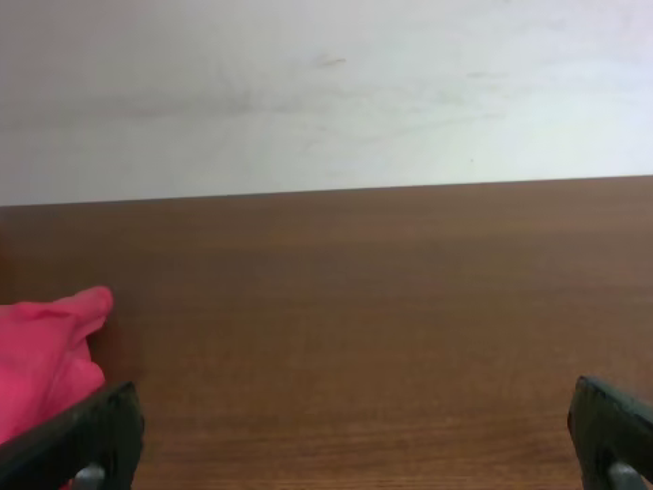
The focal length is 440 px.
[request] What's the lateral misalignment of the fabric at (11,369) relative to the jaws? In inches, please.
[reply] left 8.5 in
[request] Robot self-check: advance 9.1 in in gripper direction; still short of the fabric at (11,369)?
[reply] no
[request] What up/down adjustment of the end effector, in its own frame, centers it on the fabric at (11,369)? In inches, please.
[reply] down 4.5 in
